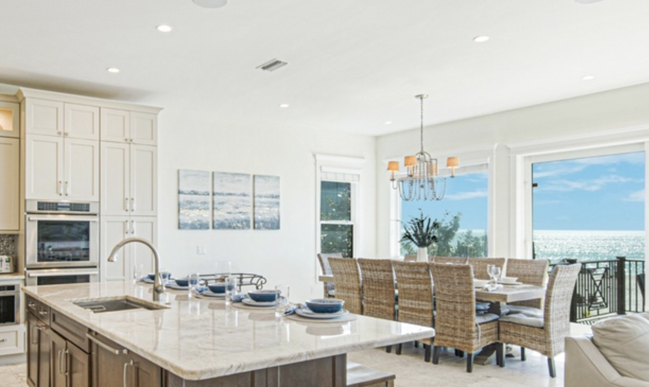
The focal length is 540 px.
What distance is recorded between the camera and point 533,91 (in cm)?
609

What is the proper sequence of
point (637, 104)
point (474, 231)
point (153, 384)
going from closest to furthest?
point (153, 384), point (637, 104), point (474, 231)

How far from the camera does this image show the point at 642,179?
240 inches

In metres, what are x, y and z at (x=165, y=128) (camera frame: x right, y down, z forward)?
(-1.93, -0.77, 6.29)

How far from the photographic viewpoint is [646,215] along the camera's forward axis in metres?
6.00

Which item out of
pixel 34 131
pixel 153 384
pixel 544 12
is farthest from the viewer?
pixel 34 131

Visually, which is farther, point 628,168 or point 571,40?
point 628,168

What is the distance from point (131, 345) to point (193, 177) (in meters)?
4.83

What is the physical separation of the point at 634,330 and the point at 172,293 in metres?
2.41

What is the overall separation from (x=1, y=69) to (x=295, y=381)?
169 inches

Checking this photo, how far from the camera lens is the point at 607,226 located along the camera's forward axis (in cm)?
651

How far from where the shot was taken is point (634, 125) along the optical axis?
594 cm

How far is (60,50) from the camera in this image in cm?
425

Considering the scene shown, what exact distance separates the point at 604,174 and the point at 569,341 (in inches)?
175

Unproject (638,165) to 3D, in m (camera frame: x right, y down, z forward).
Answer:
(3.24, -0.26, 6.16)

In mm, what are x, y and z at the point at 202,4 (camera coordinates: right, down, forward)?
(-821, -1225, 3543)

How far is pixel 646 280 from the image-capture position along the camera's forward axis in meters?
5.91

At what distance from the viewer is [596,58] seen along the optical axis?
16.3 feet

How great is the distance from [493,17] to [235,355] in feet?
10.5

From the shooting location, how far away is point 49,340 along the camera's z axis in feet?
9.84

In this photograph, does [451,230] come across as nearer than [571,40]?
No

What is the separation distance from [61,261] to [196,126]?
2410 mm

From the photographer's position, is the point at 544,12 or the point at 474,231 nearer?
the point at 544,12
